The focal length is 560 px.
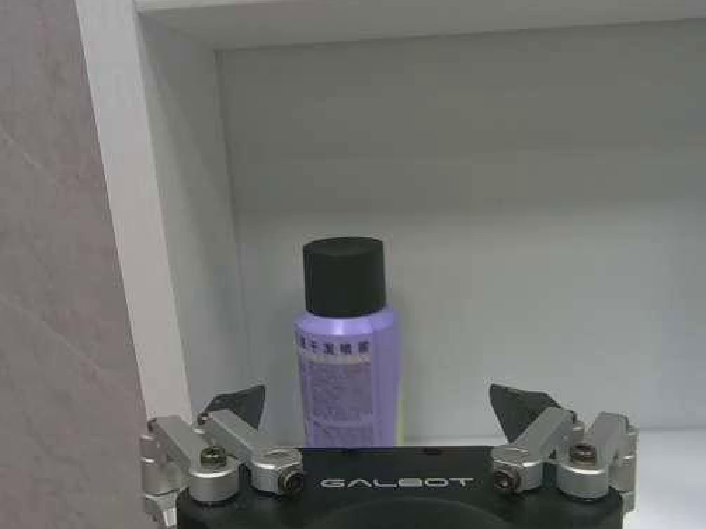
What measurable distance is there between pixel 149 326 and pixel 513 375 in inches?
7.29

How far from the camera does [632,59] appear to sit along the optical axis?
248 mm

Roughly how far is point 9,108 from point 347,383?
218 mm

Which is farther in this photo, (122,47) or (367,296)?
(367,296)

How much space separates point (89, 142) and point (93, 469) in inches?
7.46

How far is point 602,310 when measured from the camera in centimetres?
27.7

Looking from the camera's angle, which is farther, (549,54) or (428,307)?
(428,307)

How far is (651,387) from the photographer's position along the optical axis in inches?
11.27

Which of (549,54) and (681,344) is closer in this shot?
(549,54)

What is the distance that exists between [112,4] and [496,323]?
21.3 cm

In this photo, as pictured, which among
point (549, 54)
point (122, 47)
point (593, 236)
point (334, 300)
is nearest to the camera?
point (122, 47)

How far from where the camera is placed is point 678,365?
0.928 feet

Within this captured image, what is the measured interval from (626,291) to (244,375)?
19.3cm

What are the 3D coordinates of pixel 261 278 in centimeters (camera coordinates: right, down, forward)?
(-4.6, 0.7, 27.6)

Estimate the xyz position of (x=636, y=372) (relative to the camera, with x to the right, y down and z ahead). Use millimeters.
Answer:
(146, 56, 285)

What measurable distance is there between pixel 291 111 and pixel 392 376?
0.425ft

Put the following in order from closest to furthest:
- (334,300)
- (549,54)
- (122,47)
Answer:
(122,47) < (334,300) < (549,54)

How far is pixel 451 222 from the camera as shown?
268 millimetres

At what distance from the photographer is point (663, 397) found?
0.287 m

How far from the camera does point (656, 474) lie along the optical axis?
25.7cm

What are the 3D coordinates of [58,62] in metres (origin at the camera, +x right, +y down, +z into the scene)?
(-0.144, -0.098, 0.268)

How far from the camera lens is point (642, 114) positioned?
0.254m

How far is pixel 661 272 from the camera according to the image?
10.72 inches
